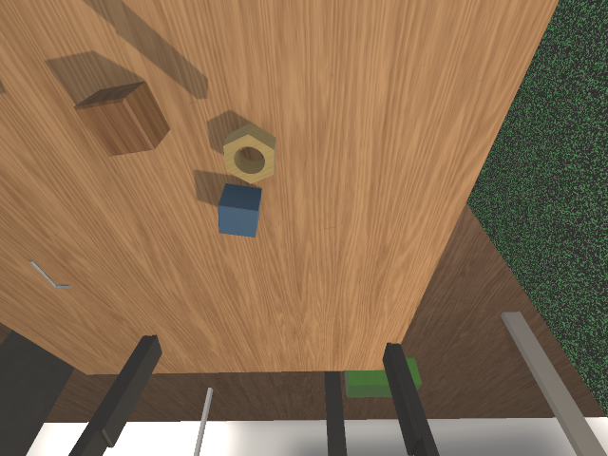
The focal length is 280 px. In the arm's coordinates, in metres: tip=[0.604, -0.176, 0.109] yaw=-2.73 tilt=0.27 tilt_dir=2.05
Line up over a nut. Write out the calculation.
Nut: at (244, 164)
Going straight down, the gripper lands at: (286, 178)
Error right in the picture ~ -0.029 m
Error up in the picture ~ 0.016 m
Picture right, in the arm's axes = (cos(yaw), sin(yaw)) = (cos(-2.73), sin(-2.73)) = (-0.916, -0.400)
Picture up, in the arm's axes = (-sin(yaw), cos(yaw)) = (0.400, -0.916)
Move = error right * picture right + error up * picture up = -0.029 * (-0.916, -0.400) + 0.016 * (0.400, -0.916) = (0.033, -0.003) m
Target = tip + move = (0.604, -0.176) + (0.033, -0.003) = (0.637, -0.179) m
Distance to move = sqrt(0.033**2 + (-0.003)**2) = 0.033 m
Lined up before moving (within 0.02 m)? 0.033 >= 0.02, so no
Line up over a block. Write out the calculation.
Block: at (239, 210)
Going straight down, the gripper lands at: (286, 178)
Error right in the picture ~ -0.032 m
Error up in the picture ~ -0.009 m
Picture right, in the arm's axes = (cos(yaw), sin(yaw)) = (cos(-2.73), sin(-2.73)) = (-0.916, -0.400)
Picture up, in the arm's axes = (-sin(yaw), cos(yaw)) = (0.400, -0.916)
Move = error right * picture right + error up * picture up = -0.032 * (-0.916, -0.400) + (-0.009) * (0.400, -0.916) = (0.026, 0.021) m
Target = tip + move = (0.604, -0.176) + (0.026, 0.021) = (0.630, -0.155) m
Distance to move = sqrt(0.026**2 + 0.021**2) = 0.033 m
Lined up before moving (within 0.02 m)? 0.033 >= 0.02, so no
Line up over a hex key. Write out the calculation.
Hex key: at (47, 276)
Going straight down, the gripper lands at: (286, 178)
Error right in the picture ~ -0.255 m
Error up in the picture ~ -0.133 m
Picture right, in the arm's axes = (cos(yaw), sin(yaw)) = (cos(-2.73), sin(-2.73)) = (-0.916, -0.400)
Picture up, in the arm's axes = (-sin(yaw), cos(yaw)) = (0.400, -0.916)
Move = error right * picture right + error up * picture up = -0.255 * (-0.916, -0.400) + (-0.133) * (0.400, -0.916) = (0.180, 0.224) m
Target = tip + move = (0.604, -0.176) + (0.180, 0.224) = (0.784, 0.048) m
Distance to move = sqrt(0.180**2 + 0.224**2) = 0.287 m
Lined up before moving (within 0.02 m)? 0.287 >= 0.02, so no
